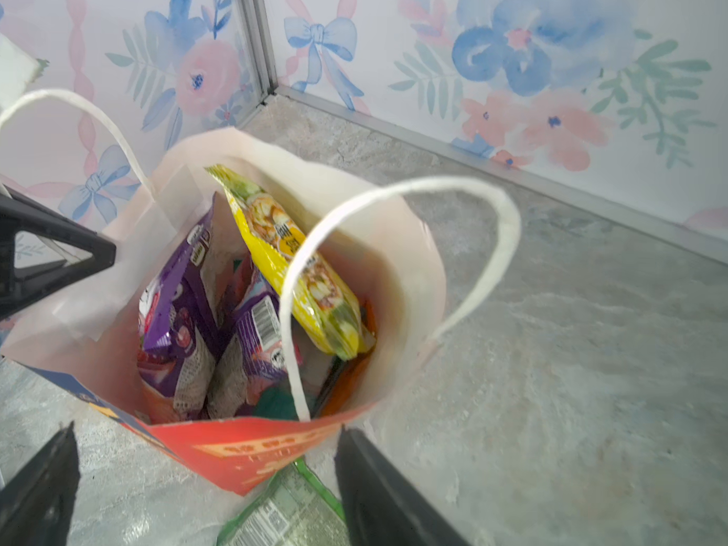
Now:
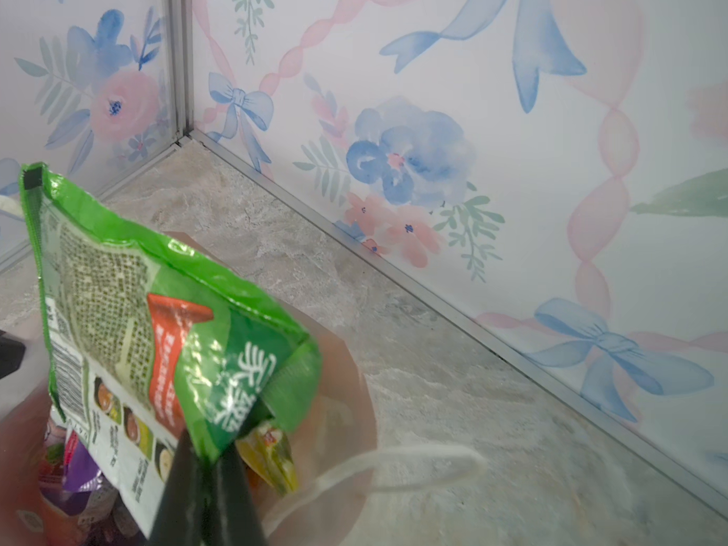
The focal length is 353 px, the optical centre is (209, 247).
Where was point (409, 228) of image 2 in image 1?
[554, 122]
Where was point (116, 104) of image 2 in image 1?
[198, 78]
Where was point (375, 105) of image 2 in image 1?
out of view
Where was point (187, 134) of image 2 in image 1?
[272, 92]
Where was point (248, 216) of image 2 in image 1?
[341, 155]
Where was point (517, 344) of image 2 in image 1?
out of view
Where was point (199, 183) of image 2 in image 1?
[286, 135]
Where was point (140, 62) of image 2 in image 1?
[214, 30]
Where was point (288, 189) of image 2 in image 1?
[386, 119]
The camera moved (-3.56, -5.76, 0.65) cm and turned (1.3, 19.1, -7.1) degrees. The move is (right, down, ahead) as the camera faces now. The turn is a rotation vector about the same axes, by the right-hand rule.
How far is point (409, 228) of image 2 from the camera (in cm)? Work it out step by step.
Same point in image 1: (554, 122)
Lens distortion: small, but non-square pixels can throw off triangulation
Depth by eye ≈ 50.7 cm
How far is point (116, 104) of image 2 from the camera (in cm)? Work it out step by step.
Same point in image 1: (198, 78)
Lens distortion: small, but non-square pixels can throw off triangulation
Depth by eye ≈ 59.8 cm
